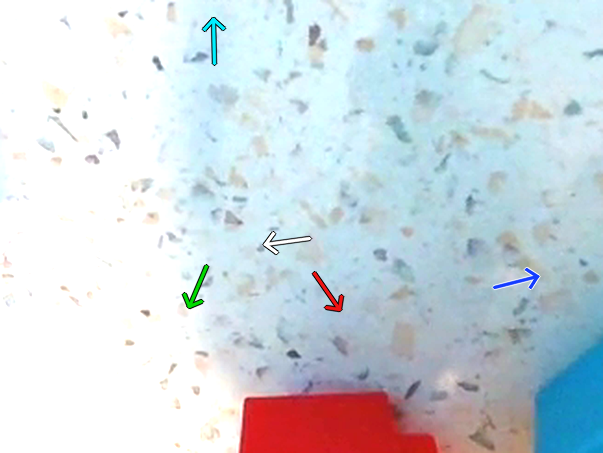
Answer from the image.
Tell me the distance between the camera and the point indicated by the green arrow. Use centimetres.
I'd estimate 10.2cm.

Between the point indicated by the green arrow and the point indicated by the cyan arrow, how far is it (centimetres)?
Close to 3.9cm.

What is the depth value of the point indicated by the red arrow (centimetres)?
9.6cm, roughly.

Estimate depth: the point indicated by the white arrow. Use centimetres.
Estimated at 9.6cm.

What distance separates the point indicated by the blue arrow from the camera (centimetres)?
Looks like 8.6cm.

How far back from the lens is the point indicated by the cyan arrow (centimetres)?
I'd say 8.8cm.

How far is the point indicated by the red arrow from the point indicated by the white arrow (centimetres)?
It comes to 1.3cm.

